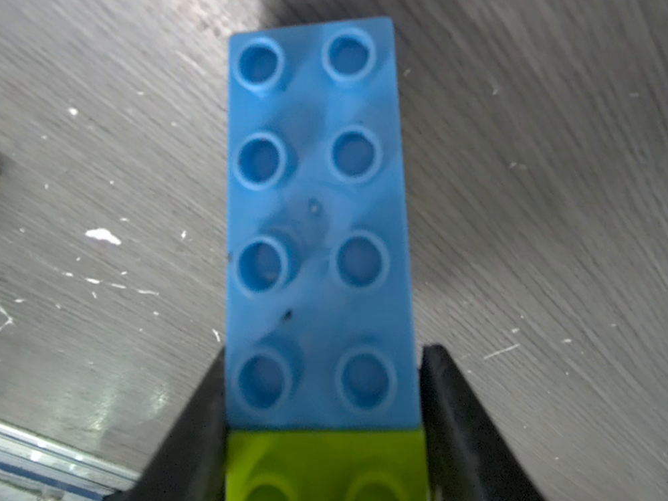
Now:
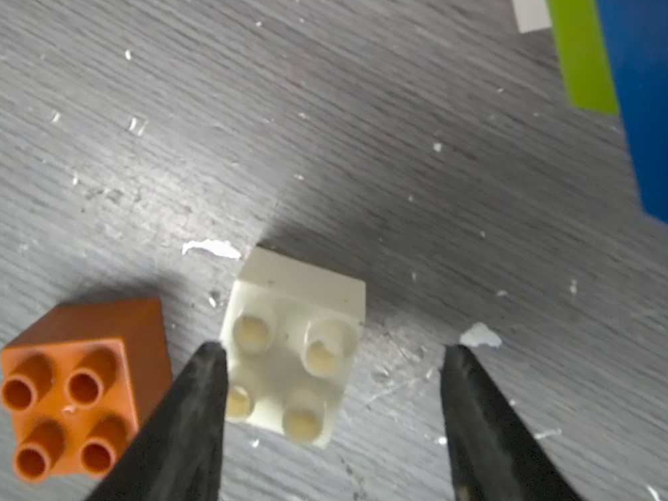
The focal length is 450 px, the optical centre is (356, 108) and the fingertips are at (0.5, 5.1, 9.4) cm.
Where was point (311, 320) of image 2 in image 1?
out of view
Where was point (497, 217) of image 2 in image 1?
[125, 176]
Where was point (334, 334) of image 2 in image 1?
out of view
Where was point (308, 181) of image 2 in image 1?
out of view
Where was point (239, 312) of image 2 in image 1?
out of view
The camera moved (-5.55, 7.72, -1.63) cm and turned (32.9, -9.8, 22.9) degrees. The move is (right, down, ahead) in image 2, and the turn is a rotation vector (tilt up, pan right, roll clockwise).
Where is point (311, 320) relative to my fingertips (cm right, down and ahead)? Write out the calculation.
Match in image 1: out of view, so can't triangulate
Depth by eye ≈ 10.1 cm
Right of the camera ≈ -1.0 cm
Down from the camera ≈ 4.4 cm
Offset = (right, down, depth) - fingertips = (-1.0, 4.4, 10.1) - (0.5, 5.1, 9.4) = (-1.5, -0.7, 0.7) cm
Between the fingers? maybe
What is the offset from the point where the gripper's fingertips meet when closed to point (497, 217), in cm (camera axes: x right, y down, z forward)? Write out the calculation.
Match in image 1: (125, 176)
Lens distortion: small
Corrected for the turn = (125, 176) rotated by (-32.9, 9.8, -22.9) degrees = (267, 589)
Shift in y = 589 - 217 = 372 px
Pixels from centre = 589 - 108 = 481 px
Depth = (focal length * move down - pixels from centre * move ahead) / shift = (450 * 7.72 - 481 * (-1.63)) / 372 = (3474 - (-784.03)) / 372 = 4258.03 / 372 = 11.4 cm
Right of the camera ≈ 3.6 cm
Down from the camera ≈ 2.6 cm
Offset = (right, down, depth) - fingertips = (3.6, 2.6, 11.4) - (0.5, 5.1, 9.4) = (3.1, -2.5, 2.0) cm
Between the fingers? no
